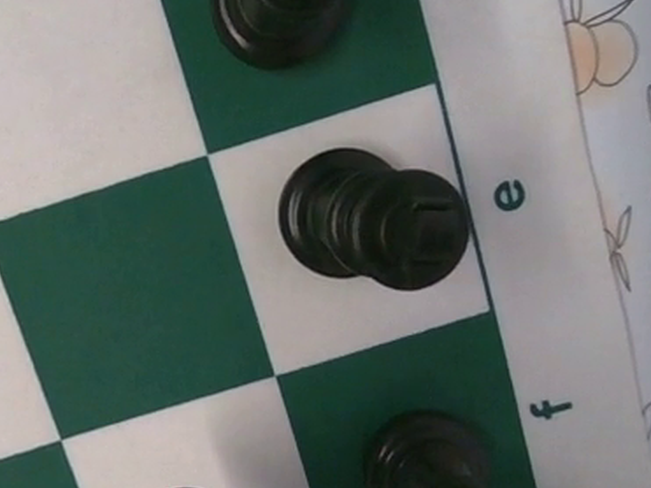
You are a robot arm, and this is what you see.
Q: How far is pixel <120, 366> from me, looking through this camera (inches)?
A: 4.6 inches
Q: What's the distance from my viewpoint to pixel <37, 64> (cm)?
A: 11.1 centimeters
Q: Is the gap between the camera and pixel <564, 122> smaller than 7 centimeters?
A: nope
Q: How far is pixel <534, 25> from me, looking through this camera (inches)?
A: 4.9 inches
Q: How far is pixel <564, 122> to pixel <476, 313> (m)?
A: 0.032 meters
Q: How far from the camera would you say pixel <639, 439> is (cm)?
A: 13.7 centimeters
